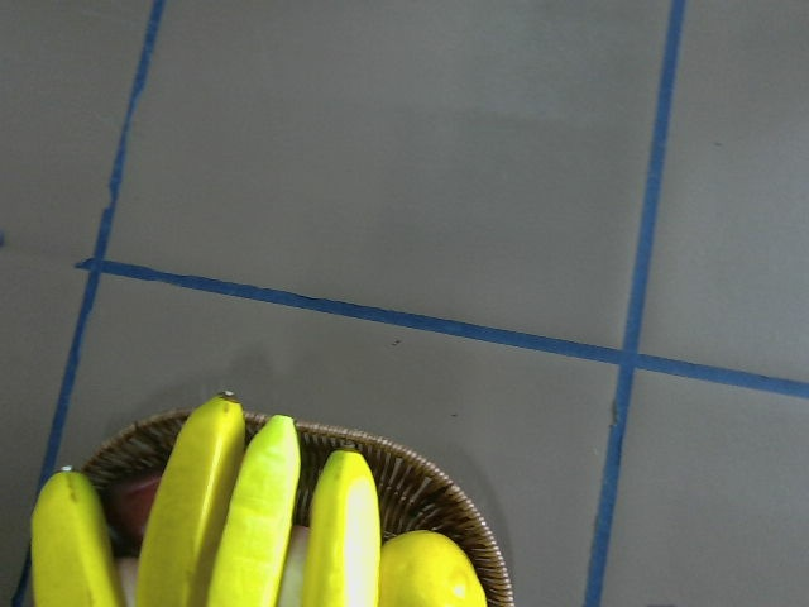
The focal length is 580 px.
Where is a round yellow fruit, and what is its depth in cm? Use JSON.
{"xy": [425, 569], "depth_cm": 33.3}
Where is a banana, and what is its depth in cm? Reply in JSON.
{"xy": [248, 565], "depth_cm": 30.9}
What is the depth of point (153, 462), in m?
0.409
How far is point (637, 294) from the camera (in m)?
0.404
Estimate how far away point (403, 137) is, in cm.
43.7
